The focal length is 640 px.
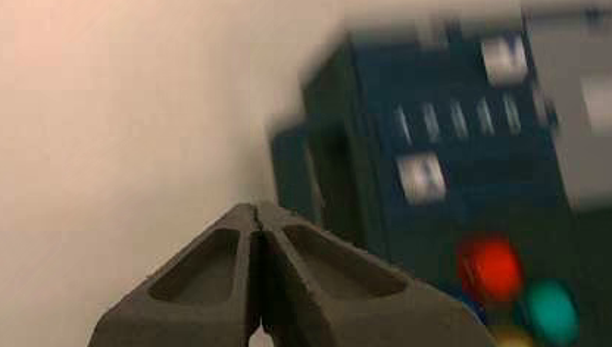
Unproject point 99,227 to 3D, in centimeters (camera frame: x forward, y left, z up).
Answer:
(38.4, 12.8, -3.3)

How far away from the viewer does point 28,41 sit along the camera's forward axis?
15.24 inches

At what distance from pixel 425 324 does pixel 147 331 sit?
3.5cm

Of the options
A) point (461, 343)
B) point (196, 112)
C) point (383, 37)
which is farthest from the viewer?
point (196, 112)

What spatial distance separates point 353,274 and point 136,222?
31.1 centimetres

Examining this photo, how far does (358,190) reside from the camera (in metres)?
0.33

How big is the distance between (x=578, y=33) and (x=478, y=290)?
0.514 ft

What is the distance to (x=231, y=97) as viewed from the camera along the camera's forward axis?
0.41 meters

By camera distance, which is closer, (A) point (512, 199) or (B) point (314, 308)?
(B) point (314, 308)

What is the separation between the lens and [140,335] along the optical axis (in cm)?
7.9

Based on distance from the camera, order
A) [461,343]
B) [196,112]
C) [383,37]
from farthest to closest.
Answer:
[196,112] → [383,37] → [461,343]

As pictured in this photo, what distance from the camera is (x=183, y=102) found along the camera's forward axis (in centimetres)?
40.7

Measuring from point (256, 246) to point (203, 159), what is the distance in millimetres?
293

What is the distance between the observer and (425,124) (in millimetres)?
341

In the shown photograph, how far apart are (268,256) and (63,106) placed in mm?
311

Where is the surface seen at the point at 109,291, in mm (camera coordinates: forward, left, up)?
(379, 119, -72)

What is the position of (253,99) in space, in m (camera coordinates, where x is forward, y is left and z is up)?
(0.418, 0.035, 0.049)

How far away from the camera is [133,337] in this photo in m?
0.08

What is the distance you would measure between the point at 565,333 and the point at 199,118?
0.23 metres

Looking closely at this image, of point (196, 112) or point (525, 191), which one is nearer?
point (525, 191)

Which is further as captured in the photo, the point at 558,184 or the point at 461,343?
the point at 558,184

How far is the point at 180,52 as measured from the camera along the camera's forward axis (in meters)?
0.41

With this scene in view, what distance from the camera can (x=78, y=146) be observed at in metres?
0.39
